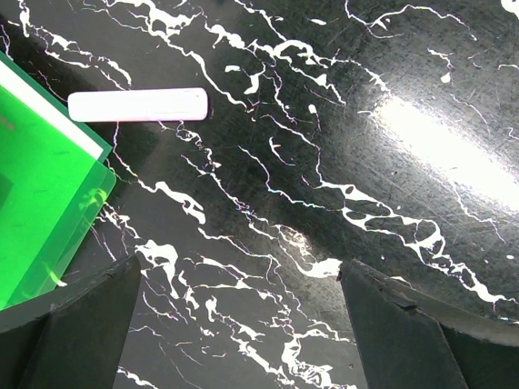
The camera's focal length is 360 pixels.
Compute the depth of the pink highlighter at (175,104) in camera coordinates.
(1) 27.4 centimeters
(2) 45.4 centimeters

(1) 27.4 centimeters

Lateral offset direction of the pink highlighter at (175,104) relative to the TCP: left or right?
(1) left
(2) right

(1) left

